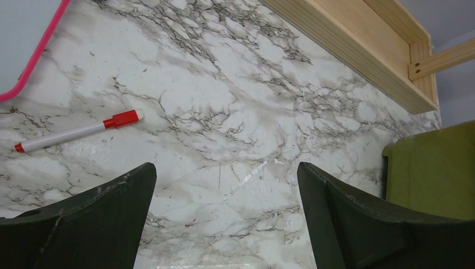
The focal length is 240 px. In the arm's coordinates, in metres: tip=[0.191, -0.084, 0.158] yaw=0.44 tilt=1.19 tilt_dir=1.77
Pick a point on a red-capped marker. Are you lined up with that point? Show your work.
Red-capped marker: pixel (127, 117)
Going straight down, the gripper lands at: (165, 183)
Offset right in the image ≈ -0.048 m
Offset up in the image ≈ 0.066 m
Image right, in the arm's axes = (cos(yaw), sin(yaw)) = (cos(0.44), sin(0.44)) = (0.905, 0.426)
Image up, in the arm's axes = (-sin(yaw), cos(yaw)) = (-0.426, 0.905)
Move = offset right × image right + offset up × image up = -0.048 × (0.905, 0.426) + 0.066 × (-0.426, 0.905) = (-0.072, 0.039) m
Goal = tip + move = (0.191, -0.084) + (-0.072, 0.039) = (0.119, -0.045) m
Distance to move = √((-0.072)² + 0.039²) = 0.082 m
Lined up (within 0.02 m)? 0.082 ≥ 0.02, so no
